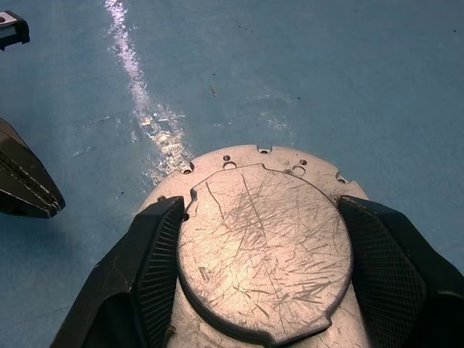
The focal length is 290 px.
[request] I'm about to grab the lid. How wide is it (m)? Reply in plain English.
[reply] Probably around 0.052 m.
